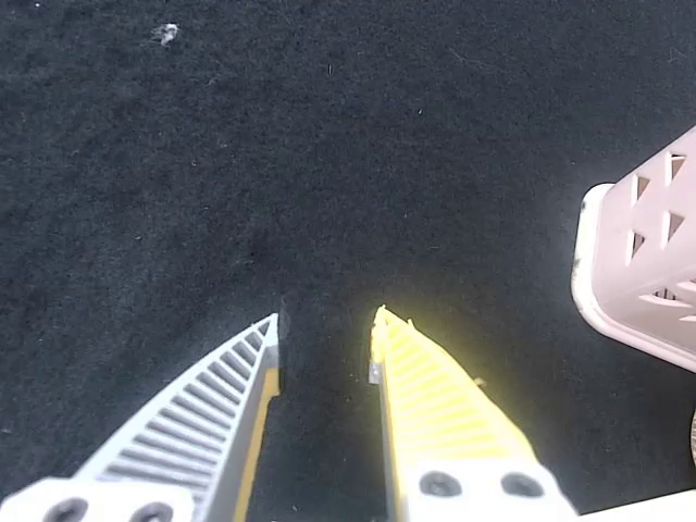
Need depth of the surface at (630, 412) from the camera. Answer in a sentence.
The surface at (630, 412) has a depth from the camera of 17.8 cm.
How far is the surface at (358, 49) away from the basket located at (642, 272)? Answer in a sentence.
From the surface at (358, 49) to the basket located at (642, 272) it is 14.0 cm.
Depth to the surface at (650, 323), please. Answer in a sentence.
From the viewpoint of this photo, the surface at (650, 323) is 16.8 cm away.
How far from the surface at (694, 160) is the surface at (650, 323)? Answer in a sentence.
A straight line from the surface at (650, 323) to the surface at (694, 160) would be 5.5 cm long.
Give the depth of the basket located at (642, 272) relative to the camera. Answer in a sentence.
The distance between the camera and the basket located at (642, 272) comes out to 15.7 cm.
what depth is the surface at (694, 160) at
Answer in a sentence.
In camera coordinates, the surface at (694, 160) has a depth of 15.1 cm.
